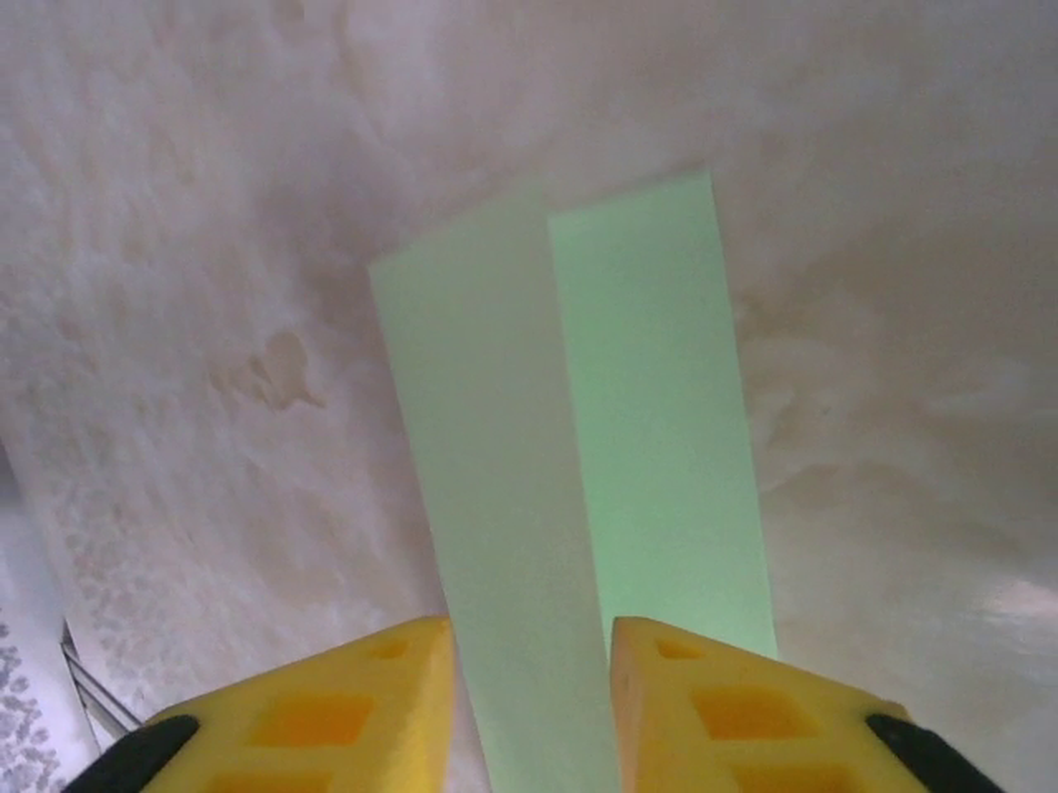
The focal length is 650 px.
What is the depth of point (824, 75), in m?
0.10
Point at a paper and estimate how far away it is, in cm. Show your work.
Pixel: (663, 430)
Endpoints: (578, 437), (744, 414)
Size in pixels = sqrt((744 - 578)^2 + (437 - 414)^2) = 168 px
Physical size: about 3.4 cm
Depth = focal length * physical size / size in pixels = 650 * 3.4 / 168 = 13.2 cm
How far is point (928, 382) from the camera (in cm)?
9.9
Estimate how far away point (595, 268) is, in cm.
12.8
